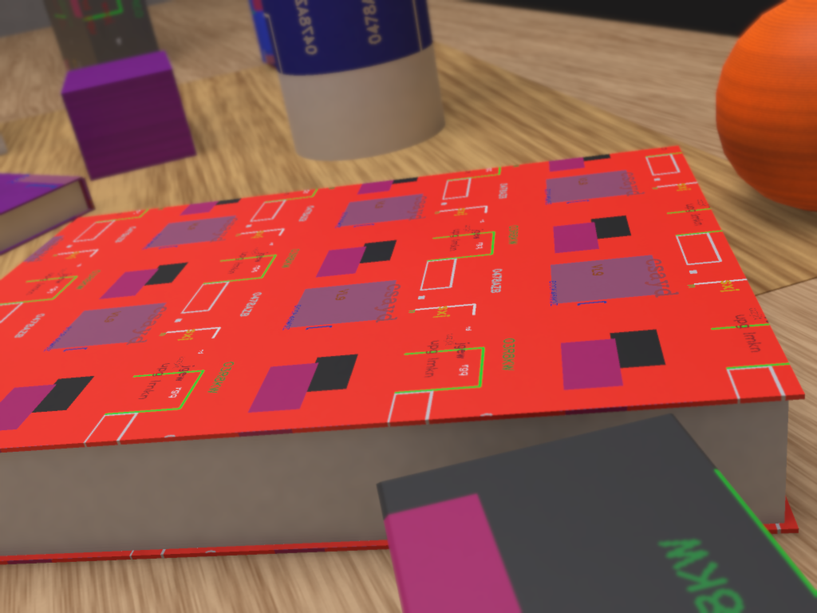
Which sits closer to the camera, the book at (368, 353) or the block at (127, 115), in this frame? -> The book.
Give me the direct distance from the block at (127, 115) to the book at (368, 353). Give it in centimetres. -> 31.3 centimetres.
what is distance between point (414, 243) and point (805, 23)
Give it in centimetres. -> 12.3 centimetres.
